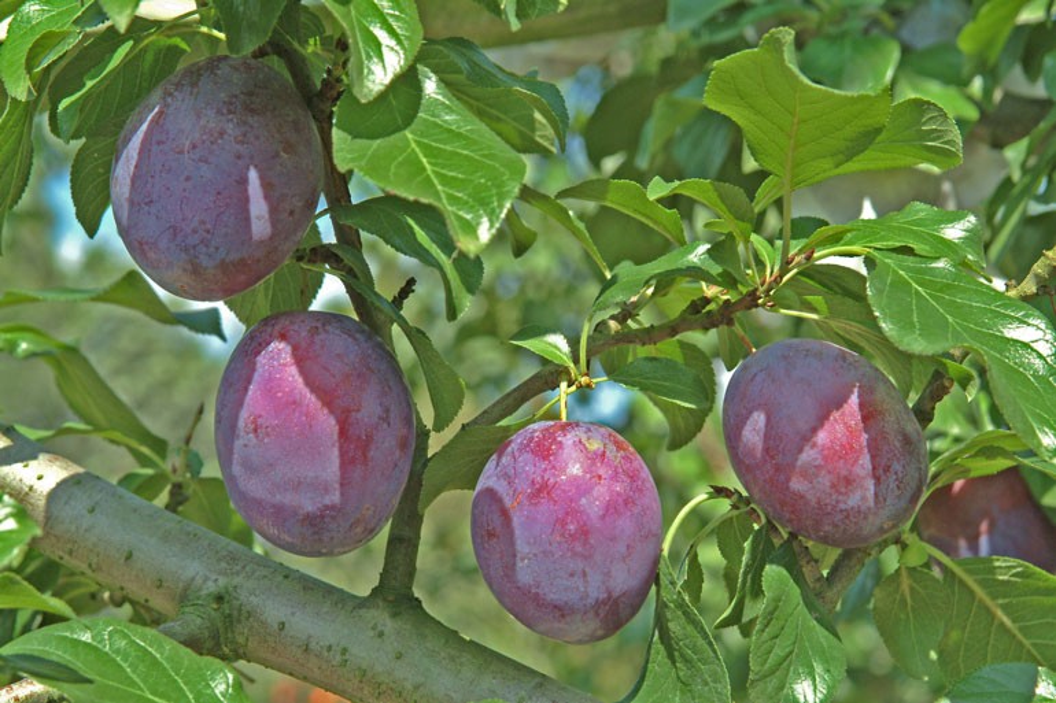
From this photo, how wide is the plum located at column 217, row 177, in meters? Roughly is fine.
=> The plum located at column 217, row 177 is approximately 0.05m in width.
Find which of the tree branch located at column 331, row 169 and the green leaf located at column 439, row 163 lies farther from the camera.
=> When the tree branch located at column 331, row 169 and the green leaf located at column 439, row 163 are compared by camera distance, the farther is the tree branch.
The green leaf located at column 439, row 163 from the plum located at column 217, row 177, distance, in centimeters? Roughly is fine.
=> The 3D distance between the green leaf located at column 439, row 163 and the plum located at column 217, row 177 comes to 5cm.
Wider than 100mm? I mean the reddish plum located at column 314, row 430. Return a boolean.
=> False
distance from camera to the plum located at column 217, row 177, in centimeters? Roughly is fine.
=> The plum located at column 217, row 177 is at a depth of 41cm.
